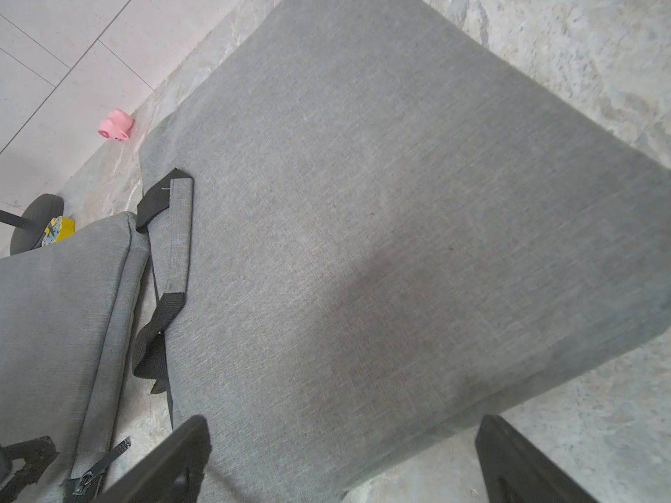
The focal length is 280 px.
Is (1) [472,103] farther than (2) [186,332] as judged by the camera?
No

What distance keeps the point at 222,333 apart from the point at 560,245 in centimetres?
20.6

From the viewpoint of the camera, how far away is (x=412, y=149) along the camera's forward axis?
18.1cm

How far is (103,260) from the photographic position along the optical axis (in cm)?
30.1

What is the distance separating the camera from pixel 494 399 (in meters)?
0.139

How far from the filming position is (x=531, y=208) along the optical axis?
0.143 metres

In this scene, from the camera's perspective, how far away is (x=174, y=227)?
0.253 meters

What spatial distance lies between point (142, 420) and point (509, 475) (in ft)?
0.918

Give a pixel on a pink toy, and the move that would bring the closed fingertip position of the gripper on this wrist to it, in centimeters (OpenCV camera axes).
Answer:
(116, 125), offset (-33.5, -23.1, 35.2)

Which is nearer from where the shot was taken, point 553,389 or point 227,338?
point 553,389

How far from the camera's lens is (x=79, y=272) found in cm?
31.3

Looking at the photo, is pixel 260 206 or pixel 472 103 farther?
pixel 260 206

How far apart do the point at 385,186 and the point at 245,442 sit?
0.172 metres

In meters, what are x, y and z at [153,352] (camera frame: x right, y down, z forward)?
(-0.145, 0.075, 0.231)

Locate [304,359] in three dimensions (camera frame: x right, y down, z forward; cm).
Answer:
(-1.8, 6.2, 17.2)

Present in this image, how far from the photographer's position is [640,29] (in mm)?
158

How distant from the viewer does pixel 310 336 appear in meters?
0.174

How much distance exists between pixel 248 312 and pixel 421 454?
0.424 ft
